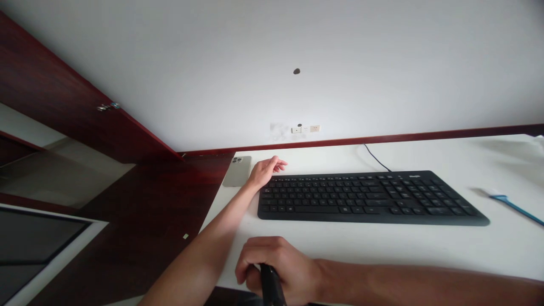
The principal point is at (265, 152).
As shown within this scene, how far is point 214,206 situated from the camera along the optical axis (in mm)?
364

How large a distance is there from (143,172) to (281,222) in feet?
6.59

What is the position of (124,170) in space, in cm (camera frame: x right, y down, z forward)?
(-211.6, 35.3, 198.1)

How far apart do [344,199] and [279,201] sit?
15.0cm

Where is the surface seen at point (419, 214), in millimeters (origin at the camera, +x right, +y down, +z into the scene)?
(302, 159, 255)

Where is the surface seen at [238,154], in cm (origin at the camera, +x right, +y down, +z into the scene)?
(-10.6, 1.2, 53.9)

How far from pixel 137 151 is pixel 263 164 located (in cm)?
203.8

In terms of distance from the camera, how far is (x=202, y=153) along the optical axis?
183.6cm

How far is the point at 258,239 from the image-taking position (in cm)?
22.2

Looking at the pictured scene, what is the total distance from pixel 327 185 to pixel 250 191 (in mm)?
196

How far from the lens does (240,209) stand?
0.31 metres

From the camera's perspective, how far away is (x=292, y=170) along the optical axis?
0.40m

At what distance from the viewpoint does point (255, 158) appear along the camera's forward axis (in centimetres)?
50.2

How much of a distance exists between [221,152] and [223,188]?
1379mm

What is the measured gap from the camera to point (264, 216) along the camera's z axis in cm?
31.1

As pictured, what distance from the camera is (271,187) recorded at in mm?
363

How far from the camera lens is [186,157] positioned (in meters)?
1.87

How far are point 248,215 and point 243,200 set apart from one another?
0.180 ft
